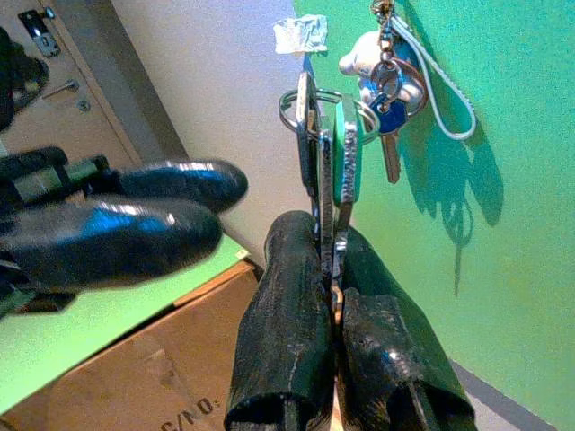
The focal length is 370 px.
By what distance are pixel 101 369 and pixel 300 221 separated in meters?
0.78

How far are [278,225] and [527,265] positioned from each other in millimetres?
159

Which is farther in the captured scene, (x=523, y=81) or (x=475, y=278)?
(x=475, y=278)

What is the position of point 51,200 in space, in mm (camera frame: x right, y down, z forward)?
(-93, -5, 142)

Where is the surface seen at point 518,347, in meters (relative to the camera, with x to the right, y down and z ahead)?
(0.143, 0.083, 0.217)

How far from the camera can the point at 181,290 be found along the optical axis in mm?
751

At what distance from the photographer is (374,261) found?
74mm

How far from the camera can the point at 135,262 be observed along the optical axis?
107 millimetres

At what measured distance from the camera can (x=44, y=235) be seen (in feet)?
0.35

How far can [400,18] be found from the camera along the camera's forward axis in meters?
0.16

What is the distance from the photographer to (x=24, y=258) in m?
0.11

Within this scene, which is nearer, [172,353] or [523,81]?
[523,81]

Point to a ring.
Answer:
[287,121]

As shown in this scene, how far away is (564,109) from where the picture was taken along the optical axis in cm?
13.7

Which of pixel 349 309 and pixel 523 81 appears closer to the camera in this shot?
pixel 349 309

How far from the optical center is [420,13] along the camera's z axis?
6.56 inches

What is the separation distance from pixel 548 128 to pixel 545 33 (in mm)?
37

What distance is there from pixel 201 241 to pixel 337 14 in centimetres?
17.7
